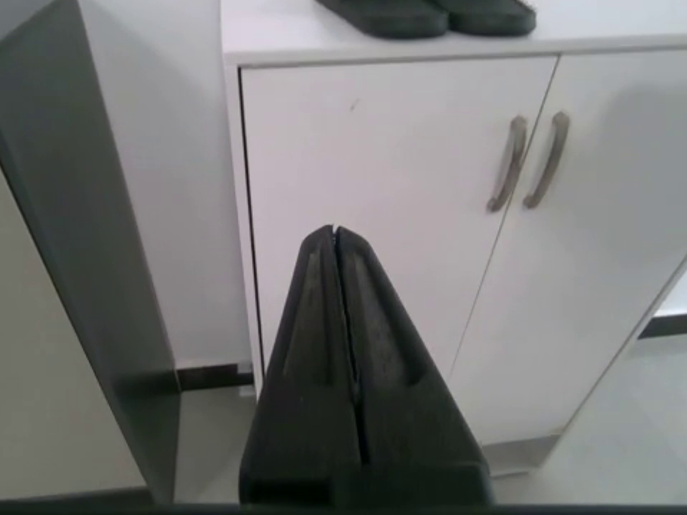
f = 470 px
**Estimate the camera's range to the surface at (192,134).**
Looks like 58.3 cm.

